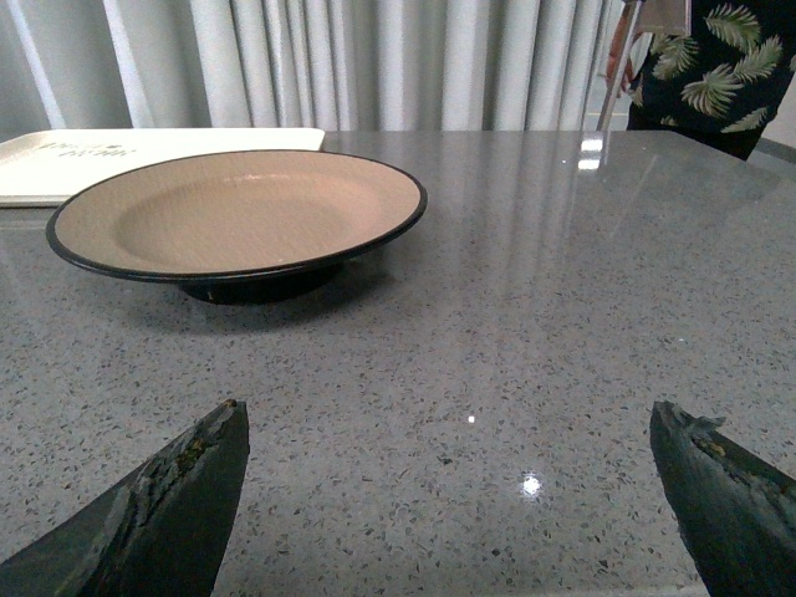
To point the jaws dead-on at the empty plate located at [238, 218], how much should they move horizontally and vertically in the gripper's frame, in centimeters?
12.7 to the left / 5.8 down

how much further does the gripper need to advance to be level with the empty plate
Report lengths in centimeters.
27.2

